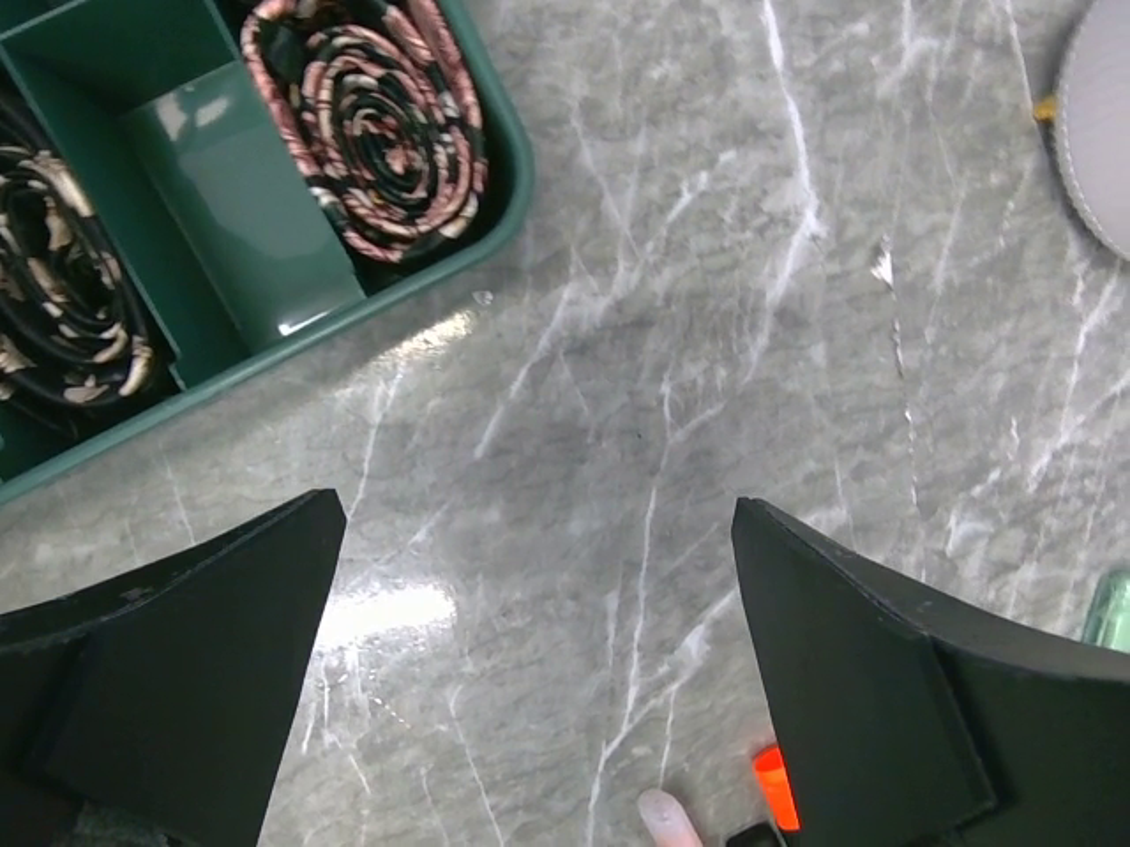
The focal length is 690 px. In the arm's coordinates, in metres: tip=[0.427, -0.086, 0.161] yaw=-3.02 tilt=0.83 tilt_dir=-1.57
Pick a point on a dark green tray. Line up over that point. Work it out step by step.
Dark green tray: pixel (230, 196)
Where the gripper would land: (505, 449)
Gap right in the picture ~ -0.109 m
Gap up in the picture ~ 0.100 m
Picture right, in the arm's axes = (cos(yaw), sin(yaw)) = (cos(-3.02), sin(-3.02)) = (-0.993, -0.121)
Picture up, in the arm's axes = (-sin(yaw), cos(yaw)) = (0.121, -0.993)
Move = gap right * picture right + gap up * picture up = -0.109 * (-0.993, -0.121) + 0.100 * (0.121, -0.993) = (0.120, -0.086) m
Goal = tip + move = (0.427, -0.086) + (0.120, -0.086) = (0.547, -0.172) m
Length of the move = sqrt(0.120**2 + (-0.086)**2) = 0.148 m
Lined up before the move (within 0.02 m)? 0.148 >= 0.02, so no
